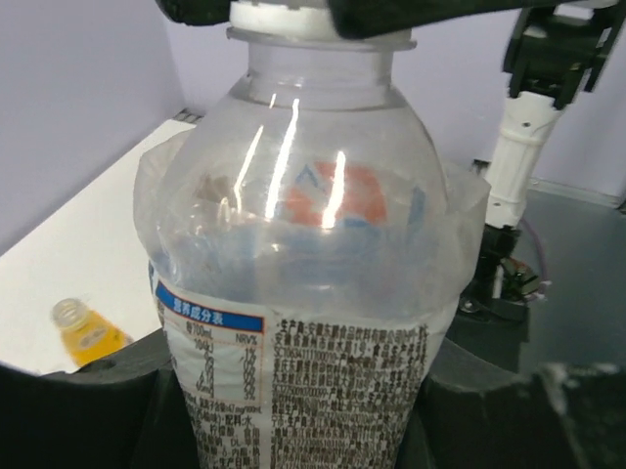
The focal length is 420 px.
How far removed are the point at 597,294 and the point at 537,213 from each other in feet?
0.633

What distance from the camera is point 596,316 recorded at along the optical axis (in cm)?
63.4

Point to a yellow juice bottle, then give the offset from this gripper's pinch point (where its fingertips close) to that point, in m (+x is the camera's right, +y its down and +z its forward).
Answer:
(87, 334), offset (-0.222, 0.081, 0.271)

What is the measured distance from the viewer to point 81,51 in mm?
801

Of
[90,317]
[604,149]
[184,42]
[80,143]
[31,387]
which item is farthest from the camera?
[184,42]

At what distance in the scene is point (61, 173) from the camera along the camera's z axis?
830mm

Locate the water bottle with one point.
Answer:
(302, 244)

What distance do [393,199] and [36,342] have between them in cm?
72.7

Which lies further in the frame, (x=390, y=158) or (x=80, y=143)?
(x=80, y=143)

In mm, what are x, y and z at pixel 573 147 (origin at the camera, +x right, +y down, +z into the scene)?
(503, -169, 799)

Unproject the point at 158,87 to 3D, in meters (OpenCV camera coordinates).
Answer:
(-0.367, -0.350, 1.017)

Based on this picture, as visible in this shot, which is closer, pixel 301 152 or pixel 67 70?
pixel 301 152

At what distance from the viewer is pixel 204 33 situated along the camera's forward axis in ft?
3.143

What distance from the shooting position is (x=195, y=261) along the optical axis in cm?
6.3

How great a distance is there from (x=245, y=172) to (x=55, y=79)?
87.9cm

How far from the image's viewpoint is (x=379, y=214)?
0.060 m

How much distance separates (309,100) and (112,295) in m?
0.711

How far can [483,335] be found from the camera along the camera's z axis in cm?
61.2

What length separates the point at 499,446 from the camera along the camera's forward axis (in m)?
0.044
